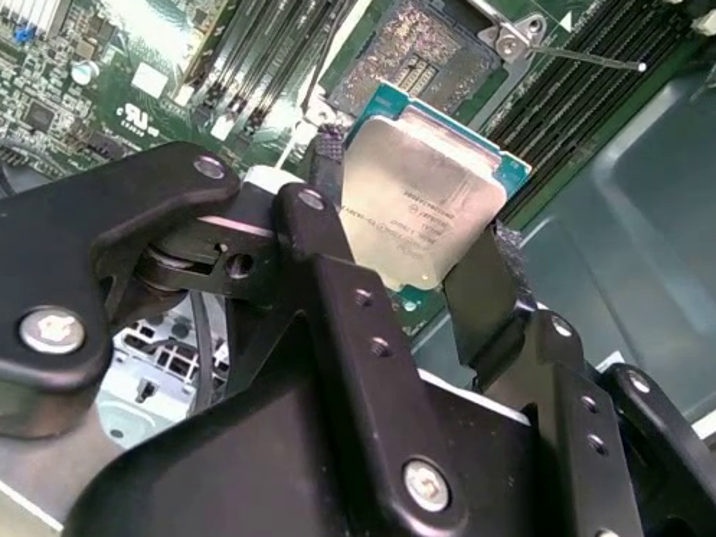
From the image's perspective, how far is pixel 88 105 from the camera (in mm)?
259

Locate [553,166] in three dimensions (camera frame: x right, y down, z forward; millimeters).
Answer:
(91, -48, 264)

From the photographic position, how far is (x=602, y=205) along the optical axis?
0.24m

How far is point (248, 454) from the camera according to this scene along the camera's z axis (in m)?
0.06

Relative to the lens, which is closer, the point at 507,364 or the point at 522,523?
the point at 522,523

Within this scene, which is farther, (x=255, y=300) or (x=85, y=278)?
(x=255, y=300)

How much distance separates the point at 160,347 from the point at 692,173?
0.917 feet

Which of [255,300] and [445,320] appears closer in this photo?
[255,300]

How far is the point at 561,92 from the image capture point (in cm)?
24.5

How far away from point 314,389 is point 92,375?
28 millimetres

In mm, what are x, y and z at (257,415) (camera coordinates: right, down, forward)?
(-12, 18, 69)

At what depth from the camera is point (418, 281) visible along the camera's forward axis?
15.9 cm

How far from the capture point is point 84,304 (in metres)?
0.07

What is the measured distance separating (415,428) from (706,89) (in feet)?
0.75

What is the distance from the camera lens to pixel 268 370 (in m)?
0.09

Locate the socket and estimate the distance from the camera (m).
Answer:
(419, 45), 0.237 m

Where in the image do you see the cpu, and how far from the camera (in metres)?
[419,203], 0.145 metres

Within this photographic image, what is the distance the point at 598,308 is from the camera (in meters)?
0.22
